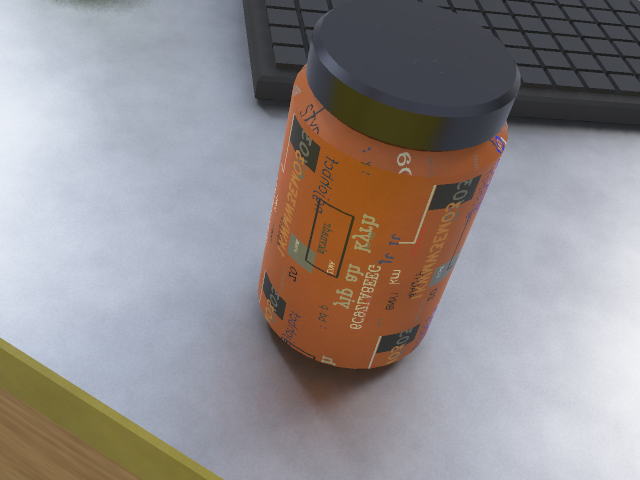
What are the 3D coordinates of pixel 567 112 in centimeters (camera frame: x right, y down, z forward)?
(13.3, -6.8, 41.9)

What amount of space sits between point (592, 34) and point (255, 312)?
0.981 feet

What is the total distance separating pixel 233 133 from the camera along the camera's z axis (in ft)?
1.200

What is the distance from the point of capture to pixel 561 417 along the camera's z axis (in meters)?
0.280

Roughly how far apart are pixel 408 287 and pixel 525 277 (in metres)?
0.103

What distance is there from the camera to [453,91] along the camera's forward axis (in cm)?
20.8

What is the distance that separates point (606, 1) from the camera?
1.669 feet

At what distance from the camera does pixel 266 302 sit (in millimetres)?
277

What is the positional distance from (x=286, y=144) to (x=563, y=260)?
0.161 metres

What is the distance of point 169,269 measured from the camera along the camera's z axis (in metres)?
0.298

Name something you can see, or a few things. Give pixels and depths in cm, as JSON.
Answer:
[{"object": "jar", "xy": [381, 176], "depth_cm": 21.3}]

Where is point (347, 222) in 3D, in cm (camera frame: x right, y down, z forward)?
(0.8, -0.5, 22.8)

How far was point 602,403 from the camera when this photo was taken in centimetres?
28.8

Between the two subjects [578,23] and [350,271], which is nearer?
[350,271]

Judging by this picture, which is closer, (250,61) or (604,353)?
(604,353)

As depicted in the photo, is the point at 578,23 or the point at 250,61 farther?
the point at 578,23

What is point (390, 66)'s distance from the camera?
0.694 feet
